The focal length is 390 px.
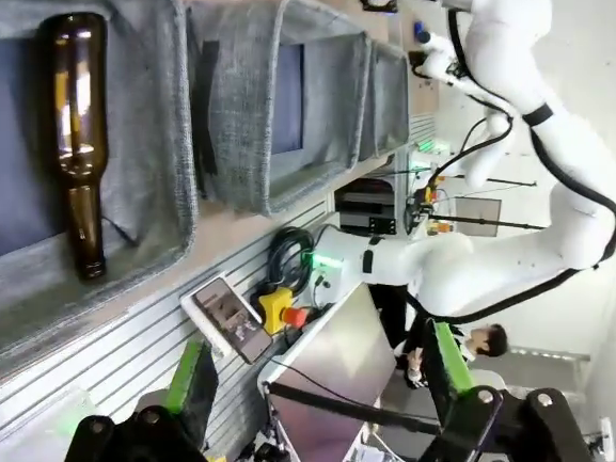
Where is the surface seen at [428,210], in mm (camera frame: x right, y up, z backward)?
(706, 120, -2193)

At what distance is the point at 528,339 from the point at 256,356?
3.808 meters

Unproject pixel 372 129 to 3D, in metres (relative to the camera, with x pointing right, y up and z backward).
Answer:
(0.113, 0.179, -0.663)

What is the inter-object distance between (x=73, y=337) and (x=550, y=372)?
3.968 metres

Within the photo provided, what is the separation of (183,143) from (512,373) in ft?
12.055

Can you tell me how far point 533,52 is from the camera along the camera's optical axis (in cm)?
262.1

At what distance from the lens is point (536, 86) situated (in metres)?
0.466

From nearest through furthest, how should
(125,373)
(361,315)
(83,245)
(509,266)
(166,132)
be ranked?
1. (83,245)
2. (166,132)
3. (125,373)
4. (509,266)
5. (361,315)

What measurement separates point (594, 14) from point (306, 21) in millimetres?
3357

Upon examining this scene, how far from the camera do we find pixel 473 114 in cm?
295.8

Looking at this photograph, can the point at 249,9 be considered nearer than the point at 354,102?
Yes

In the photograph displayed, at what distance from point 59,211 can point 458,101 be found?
10.737 ft

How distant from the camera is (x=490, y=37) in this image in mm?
467

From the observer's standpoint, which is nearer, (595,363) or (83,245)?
(83,245)

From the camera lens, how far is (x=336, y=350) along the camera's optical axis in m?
0.982

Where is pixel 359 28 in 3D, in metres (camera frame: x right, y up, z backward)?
(0.071, 0.279, -0.481)

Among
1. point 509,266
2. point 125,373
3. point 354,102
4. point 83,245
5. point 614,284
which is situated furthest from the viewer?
point 614,284

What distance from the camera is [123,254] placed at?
30.7 cm

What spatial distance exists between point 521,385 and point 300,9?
3.573 m

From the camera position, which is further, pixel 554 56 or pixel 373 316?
pixel 554 56

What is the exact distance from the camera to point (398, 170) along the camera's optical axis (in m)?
1.911

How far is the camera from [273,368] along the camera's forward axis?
77.3 centimetres

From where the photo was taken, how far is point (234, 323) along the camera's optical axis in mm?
619
